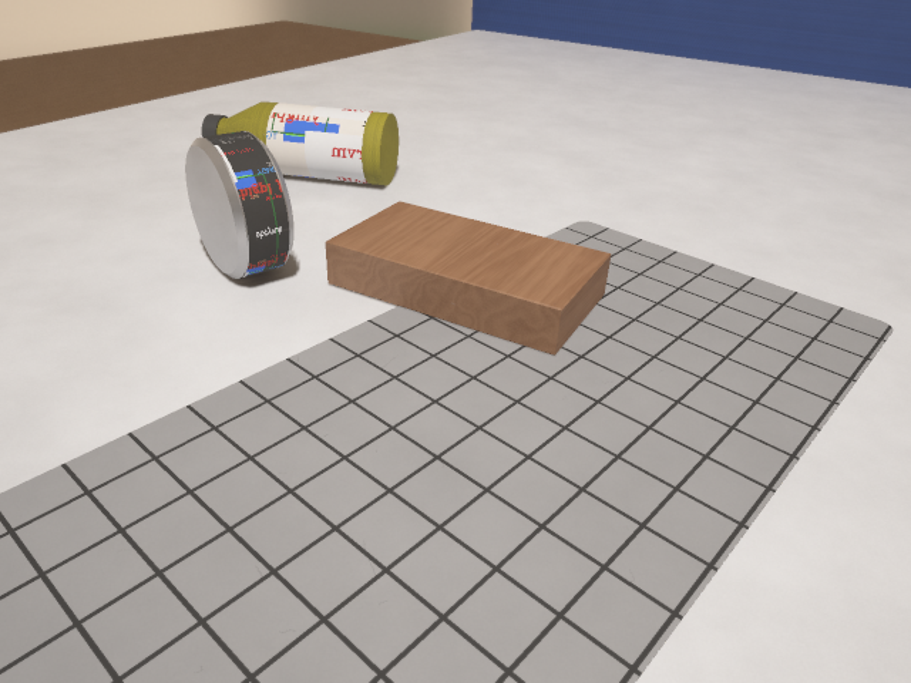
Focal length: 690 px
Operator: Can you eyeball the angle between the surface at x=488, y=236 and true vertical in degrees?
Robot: approximately 90°
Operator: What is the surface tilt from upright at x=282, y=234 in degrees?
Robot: approximately 7°
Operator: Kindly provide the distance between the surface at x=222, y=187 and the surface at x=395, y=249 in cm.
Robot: approximately 10 centimetres
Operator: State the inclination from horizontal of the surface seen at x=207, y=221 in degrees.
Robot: approximately 90°
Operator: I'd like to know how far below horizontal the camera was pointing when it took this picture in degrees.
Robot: approximately 32°
